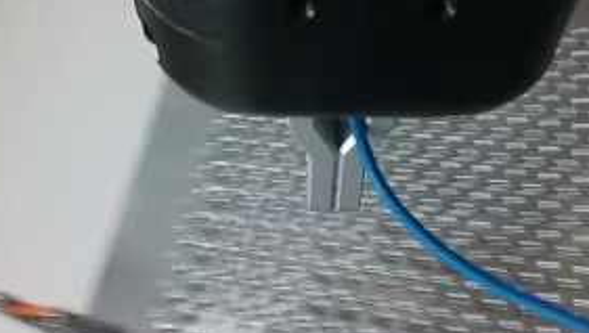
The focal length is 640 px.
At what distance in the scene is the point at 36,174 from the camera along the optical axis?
496 millimetres

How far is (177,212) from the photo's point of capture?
1.449 ft

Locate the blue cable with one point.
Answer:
(474, 275)

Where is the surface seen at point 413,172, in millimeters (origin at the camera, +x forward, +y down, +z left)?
(425, 4, -80)

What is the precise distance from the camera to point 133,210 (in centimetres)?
45.0

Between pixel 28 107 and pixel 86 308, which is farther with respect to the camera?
pixel 28 107

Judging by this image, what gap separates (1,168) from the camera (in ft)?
1.661

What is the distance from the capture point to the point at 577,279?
0.375m

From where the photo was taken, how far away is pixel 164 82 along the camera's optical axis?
1.638 ft

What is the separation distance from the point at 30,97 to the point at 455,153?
352 millimetres

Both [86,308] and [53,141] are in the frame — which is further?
[53,141]

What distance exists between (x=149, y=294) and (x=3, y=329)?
110 mm

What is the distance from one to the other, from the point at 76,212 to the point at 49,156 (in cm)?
6.3

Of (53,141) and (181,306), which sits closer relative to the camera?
(181,306)

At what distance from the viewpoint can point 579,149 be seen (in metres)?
0.413

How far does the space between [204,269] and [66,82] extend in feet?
0.743

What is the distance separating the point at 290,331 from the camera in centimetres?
38.9

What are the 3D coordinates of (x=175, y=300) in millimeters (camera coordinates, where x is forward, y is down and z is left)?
(412, 87, 77)
